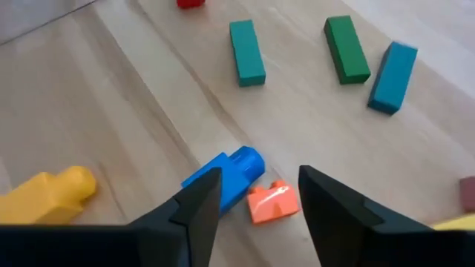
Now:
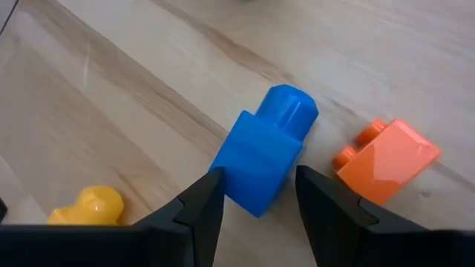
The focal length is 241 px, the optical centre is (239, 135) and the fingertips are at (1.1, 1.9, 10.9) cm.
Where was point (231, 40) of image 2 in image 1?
[222, 106]
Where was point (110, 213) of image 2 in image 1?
[84, 191]
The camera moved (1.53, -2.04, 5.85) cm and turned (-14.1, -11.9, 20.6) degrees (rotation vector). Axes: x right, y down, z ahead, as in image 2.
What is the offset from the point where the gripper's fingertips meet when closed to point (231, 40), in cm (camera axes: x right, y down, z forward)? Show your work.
In image 1: (222, 106)
Lens distortion: small
Without the rotation = (222, 106) rotated by (14.1, 11.9, -20.6) degrees = (251, 43)
Disparity in x = 251 - 231 = 20 px
Pixels from centre = 251 - 239 = 12 px
Depth = (focal length × move right - pixels from centre × move ahead) / disparity = (241 × 1.53 - 12 × 5.85) / 20 = (368.73 - 70.2) / 20 = 298.53 / 20 = 14.9 cm
Right of the camera = (x - centre x) × depth / focal length = (231 - 239) × 14.9 / 241 = -0.5 cm
Down from the camera = (y - centre y) × depth / focal length = (40 - 135) × 14.9 / 241 = -5.9 cm
From the fingertips = (right, down, depth) - fingertips = (-0.5, -5.9, 14.9) - (1.1, 1.9, 10.9) = (-1.6, -7.8, 4.0) cm
Is that point where the fingertips would close? no
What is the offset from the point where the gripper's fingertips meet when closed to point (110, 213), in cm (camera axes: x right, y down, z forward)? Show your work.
In image 1: (84, 191)
Lens distortion: small
Without the rotation = (84, 191) rotated by (14.1, 11.9, -20.6) degrees = (167, 165)
Disparity in x = 167 - 110 = 57 px
Pixels from centre = 167 - 239 = -72 px
Depth = (focal length × move right - pixels from centre × move ahead) / disparity = (241 × 1.53 - (-72) × 5.85) / 57 = (368.73 - (-421.2)) / 57 = 789.93 / 57 = 13.9 cm
Right of the camera = (x - centre x) × depth / focal length = (110 - 239) × 13.9 / 241 = -7.4 cm
Down from the camera = (y - centre y) × depth / focal length = (213 - 135) × 13.9 / 241 = 4.5 cm
From the fingertips = (right, down, depth) - fingertips = (-7.4, 4.5, 13.9) - (1.1, 1.9, 10.9) = (-8.5, 2.6, 3.0) cm
Is that point where the fingertips would close? no
